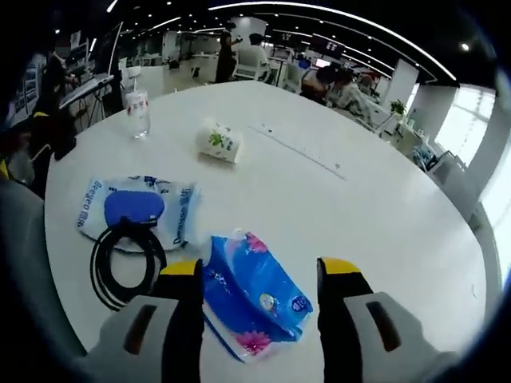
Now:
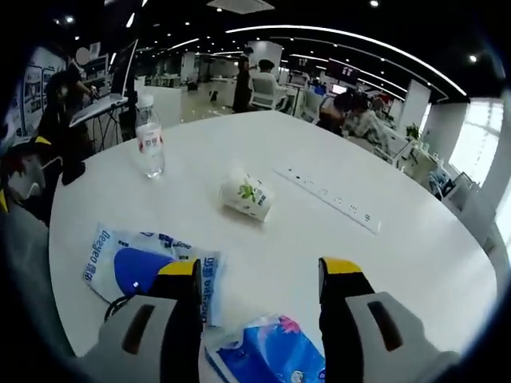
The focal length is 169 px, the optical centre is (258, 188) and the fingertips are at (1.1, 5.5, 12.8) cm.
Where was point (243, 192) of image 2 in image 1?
[213, 140]
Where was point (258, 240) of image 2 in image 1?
[230, 178]
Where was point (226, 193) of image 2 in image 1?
[199, 142]
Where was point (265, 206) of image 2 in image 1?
[233, 150]
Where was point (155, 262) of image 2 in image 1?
[140, 199]
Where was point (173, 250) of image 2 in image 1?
[156, 187]
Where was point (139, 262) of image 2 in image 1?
[126, 201]
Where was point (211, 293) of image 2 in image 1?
[186, 215]
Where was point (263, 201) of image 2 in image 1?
[230, 146]
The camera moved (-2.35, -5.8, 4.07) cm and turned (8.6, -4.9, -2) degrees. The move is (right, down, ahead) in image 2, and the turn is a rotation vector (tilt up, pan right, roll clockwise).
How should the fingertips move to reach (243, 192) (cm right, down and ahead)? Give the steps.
In image 1: (213, 140)
Lens distortion: too large to triangulate
Estimated depth ≈ 25.8 cm
Right of the camera = (x - centre x) · depth / focal length = (243 - 258) · 25.8 / 169 = -2.3 cm
Down from the camera = (y - centre y) · depth / focal length = (192 - 188) · 25.8 / 169 = 0.6 cm
Offset = (right, down, depth) - fingertips = (-2.3, 0.6, 25.8) - (1.1, 5.5, 12.8) = (-3.4, -4.9, 13.0) cm
Is that point where the fingertips would close? no
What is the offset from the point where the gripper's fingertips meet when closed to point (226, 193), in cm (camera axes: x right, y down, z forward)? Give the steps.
In image 1: (199, 142)
Lens distortion: too large to triangulate
Estimated depth ≈ 27.0 cm
Right of the camera = (x - centre x) · depth / focal length = (226 - 258) · 27.0 / 169 = -5.1 cm
Down from the camera = (y - centre y) · depth / focal length = (193 - 188) · 27.0 / 169 = 0.8 cm
Offset = (right, down, depth) - fingertips = (-5.1, 0.8, 27.0) - (1.1, 5.5, 12.8) = (-6.2, -4.7, 14.2) cm
Is that point where the fingertips would close? no
